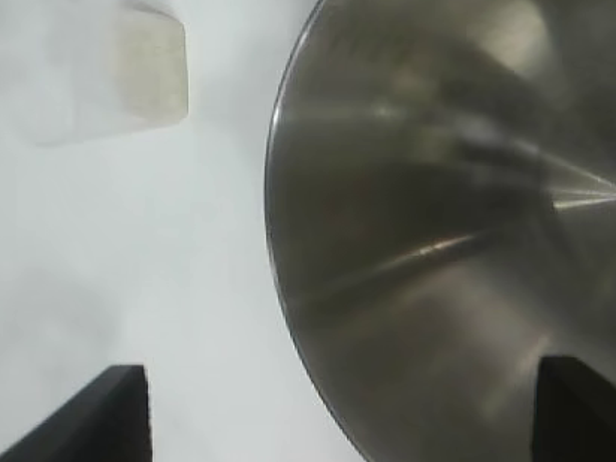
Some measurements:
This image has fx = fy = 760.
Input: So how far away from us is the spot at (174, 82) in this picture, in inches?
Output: 13.9
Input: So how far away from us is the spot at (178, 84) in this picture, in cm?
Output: 35.3
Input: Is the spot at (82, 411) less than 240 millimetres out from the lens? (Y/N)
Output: Y
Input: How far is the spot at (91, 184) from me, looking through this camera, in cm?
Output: 42.0
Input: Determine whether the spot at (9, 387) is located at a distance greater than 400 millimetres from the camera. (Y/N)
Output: Y
